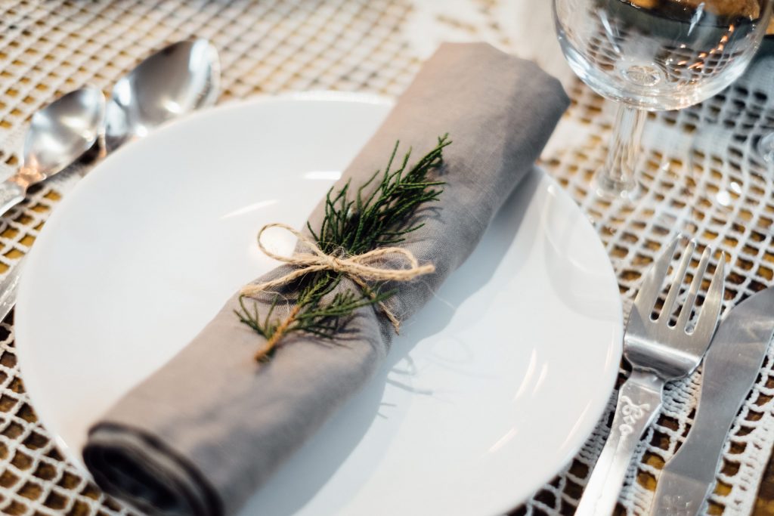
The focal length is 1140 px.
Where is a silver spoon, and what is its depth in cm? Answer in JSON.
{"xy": [162, 91], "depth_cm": 53.0}
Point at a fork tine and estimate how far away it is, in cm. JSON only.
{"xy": [712, 303], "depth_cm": 44.9}
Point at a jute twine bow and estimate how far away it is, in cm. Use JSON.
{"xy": [343, 266], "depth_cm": 41.5}
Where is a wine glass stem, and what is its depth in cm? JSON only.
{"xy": [622, 155], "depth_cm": 50.6}
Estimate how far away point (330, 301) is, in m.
0.412
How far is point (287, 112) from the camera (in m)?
0.501
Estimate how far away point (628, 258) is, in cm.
48.6
